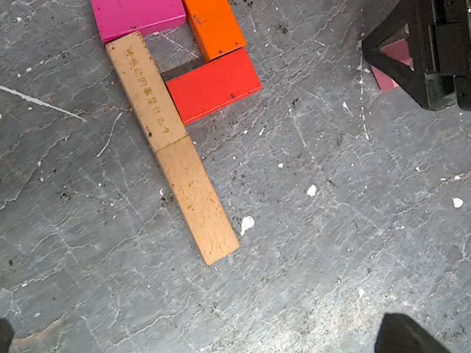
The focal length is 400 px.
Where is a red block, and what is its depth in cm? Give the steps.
Position in the image: (226, 80)
Endpoints: (175, 104), (252, 67)
Size in the image = sqrt((252 - 175)**2 + (104 - 67)**2) = 85 px
True size ~ 5.9 cm
Distance from the camera = focal length * true size / size in the image = 400 * 5.9 / 85 = 27.8 cm
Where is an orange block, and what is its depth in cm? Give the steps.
Position in the image: (218, 36)
Endpoints: (189, 21), (229, 4)
Size in the image = sqrt((229 - 189)**2 + (21 - 4)**2) = 43 px
True size ~ 3.1 cm
Distance from the camera = focal length * true size / size in the image = 400 * 3.1 / 43 = 28.8 cm
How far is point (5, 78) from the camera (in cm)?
26.5
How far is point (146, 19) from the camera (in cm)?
26.9
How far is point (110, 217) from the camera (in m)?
0.259
